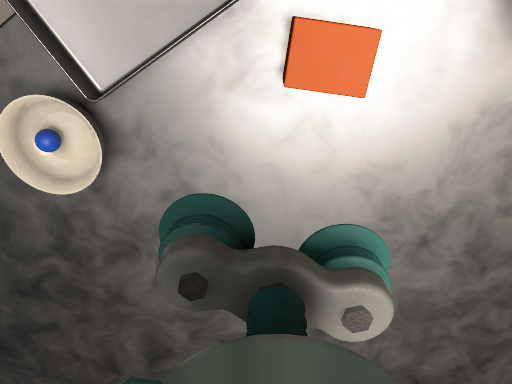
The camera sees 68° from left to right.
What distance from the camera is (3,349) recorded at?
0.67m

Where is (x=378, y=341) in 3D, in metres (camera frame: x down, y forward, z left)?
(0.249, 0.637, -0.204)

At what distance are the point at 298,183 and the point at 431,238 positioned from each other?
0.21 m

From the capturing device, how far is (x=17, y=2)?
411 millimetres

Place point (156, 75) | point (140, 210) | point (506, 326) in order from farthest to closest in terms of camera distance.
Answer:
point (506, 326) > point (140, 210) > point (156, 75)

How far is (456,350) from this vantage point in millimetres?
641

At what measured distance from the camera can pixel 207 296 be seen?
0.11 metres

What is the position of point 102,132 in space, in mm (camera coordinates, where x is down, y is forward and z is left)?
(-77, 493, 198)

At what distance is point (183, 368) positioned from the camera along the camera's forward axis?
0.217 feet

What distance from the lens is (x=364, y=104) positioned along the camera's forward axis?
0.47 metres

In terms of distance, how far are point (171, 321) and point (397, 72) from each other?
503 mm

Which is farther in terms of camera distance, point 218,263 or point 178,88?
point 178,88

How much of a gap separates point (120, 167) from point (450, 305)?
538 mm

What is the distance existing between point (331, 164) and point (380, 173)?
0.07 meters

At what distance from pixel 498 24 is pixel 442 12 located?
0.213 feet

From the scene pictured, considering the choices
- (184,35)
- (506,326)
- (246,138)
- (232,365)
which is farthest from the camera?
(506,326)

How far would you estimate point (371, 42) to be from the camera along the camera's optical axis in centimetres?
39.0

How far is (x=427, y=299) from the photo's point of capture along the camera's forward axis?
59.5 cm

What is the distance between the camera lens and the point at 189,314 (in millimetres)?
624

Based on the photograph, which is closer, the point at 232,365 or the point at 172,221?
the point at 232,365

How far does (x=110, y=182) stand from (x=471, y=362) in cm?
65.6

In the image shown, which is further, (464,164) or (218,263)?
(464,164)

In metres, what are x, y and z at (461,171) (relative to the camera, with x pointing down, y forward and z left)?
(-0.027, 0.501, -0.270)
